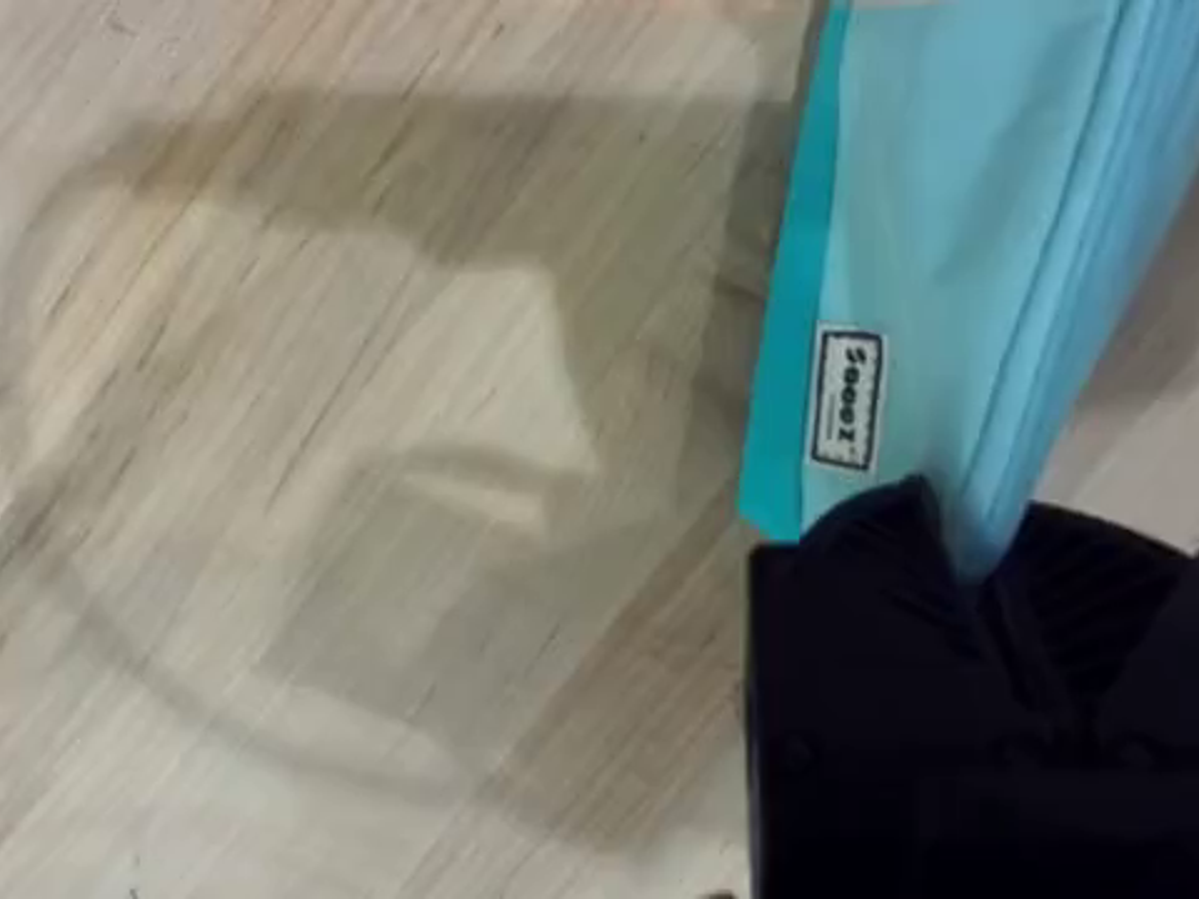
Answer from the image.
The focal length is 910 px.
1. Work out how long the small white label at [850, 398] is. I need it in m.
0.030 m
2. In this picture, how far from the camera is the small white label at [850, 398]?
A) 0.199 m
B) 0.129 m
A)
